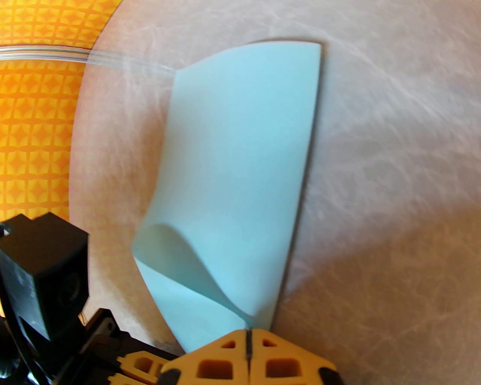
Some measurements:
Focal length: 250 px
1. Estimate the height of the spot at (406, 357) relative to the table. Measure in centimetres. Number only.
0
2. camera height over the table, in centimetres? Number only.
7
